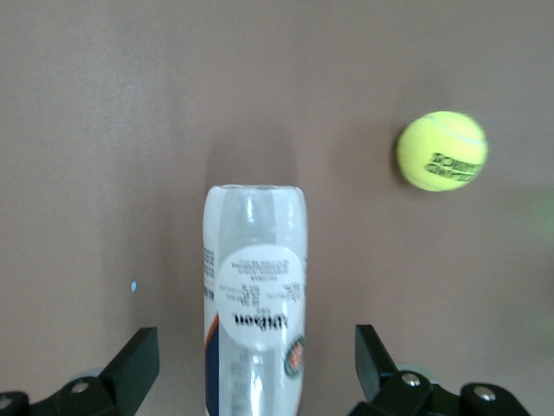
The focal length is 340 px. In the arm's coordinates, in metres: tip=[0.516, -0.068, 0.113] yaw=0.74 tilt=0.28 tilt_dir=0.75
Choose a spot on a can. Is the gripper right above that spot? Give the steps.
Can: at (253, 303)
Going straight down, the gripper lands at: (238, 293)
Offset right in the picture ≈ 0.009 m
Offset up in the picture ≈ -0.007 m
Picture right, in the arm's axes = (cos(yaw), sin(yaw)) = (cos(0.74), sin(0.74)) = (0.738, 0.674)
Picture up, in the arm's axes = (-sin(yaw), cos(yaw)) = (-0.674, 0.738)
Move = offset right × picture right + offset up × picture up = 0.009 × (0.738, 0.674) + (-0.007) × (-0.674, 0.738) = (0.011, 0.001) m
New position = tip + move = (0.516, -0.068) + (0.011, 0.001) = (0.527, -0.067) m
Distance to move = √(0.011² + 0.001²) = 0.011 m
Lined up (within 0.02 m)? 0.011 < 0.02, so yes
